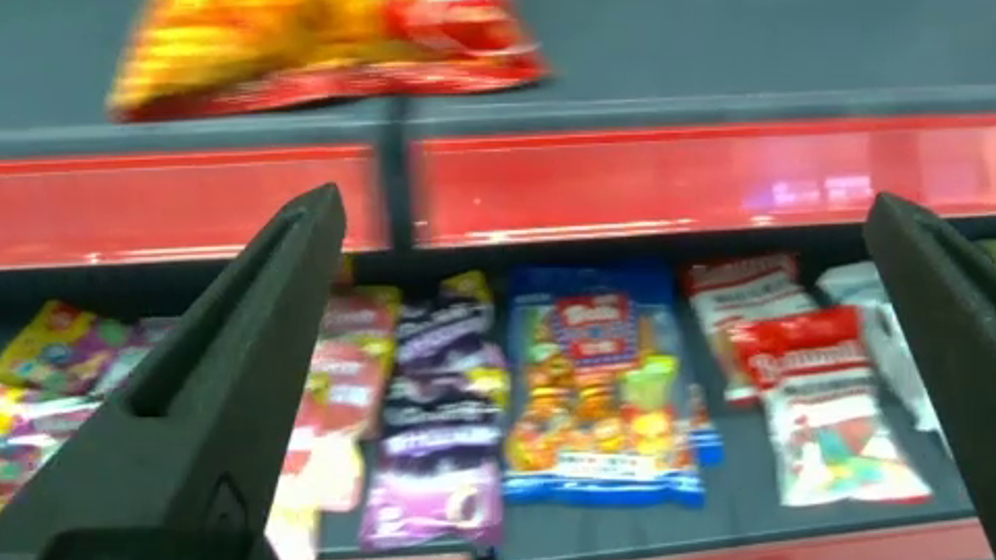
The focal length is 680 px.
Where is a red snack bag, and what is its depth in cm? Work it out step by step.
Location: (801, 355)
Edges: (798, 315), (857, 499)
Size in the image = sqrt((857 - 798)^2 + (499 - 315)^2) = 193 px
Real size: about 16.5 cm
Distance = focal length * real size / size in the image = 680 * 16.5 / 193 = 58.1 cm
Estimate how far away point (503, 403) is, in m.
0.599
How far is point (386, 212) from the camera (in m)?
0.249
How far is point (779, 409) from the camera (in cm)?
59.4
